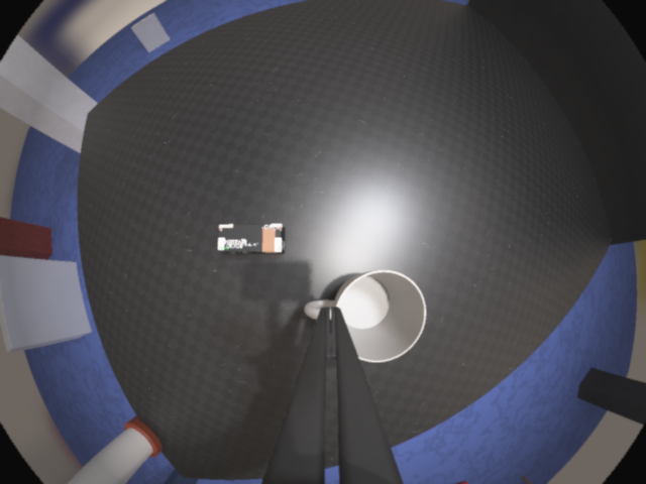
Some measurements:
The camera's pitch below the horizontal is 84 degrees.
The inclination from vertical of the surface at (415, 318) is 2 degrees.
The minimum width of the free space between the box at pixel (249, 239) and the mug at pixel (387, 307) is 6.4 centimetres.
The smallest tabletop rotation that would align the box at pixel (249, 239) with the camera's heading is 87 degrees.
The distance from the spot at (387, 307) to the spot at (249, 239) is 18.4 centimetres.
